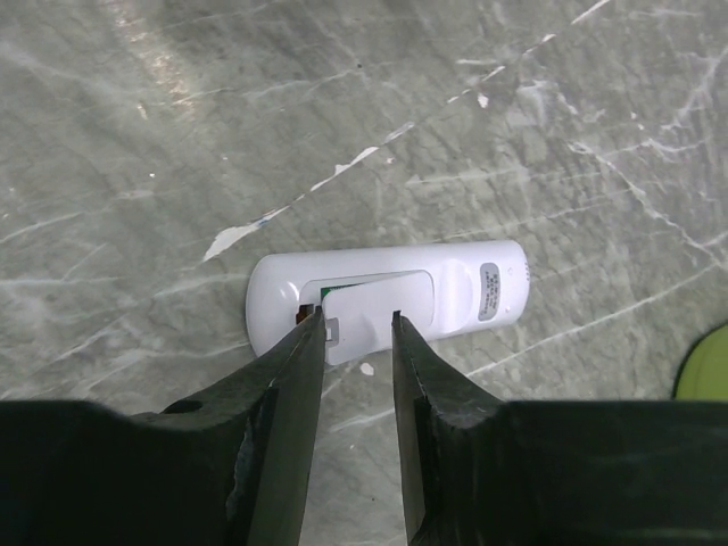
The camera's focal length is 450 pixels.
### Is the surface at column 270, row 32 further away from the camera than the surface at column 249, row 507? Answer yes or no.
Yes

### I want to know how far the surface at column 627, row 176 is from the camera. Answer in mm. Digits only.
280

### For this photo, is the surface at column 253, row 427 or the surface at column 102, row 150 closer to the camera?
surface at column 253, row 427

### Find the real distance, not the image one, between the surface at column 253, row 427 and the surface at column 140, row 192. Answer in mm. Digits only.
123

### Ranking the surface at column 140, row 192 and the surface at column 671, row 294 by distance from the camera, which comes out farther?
surface at column 671, row 294

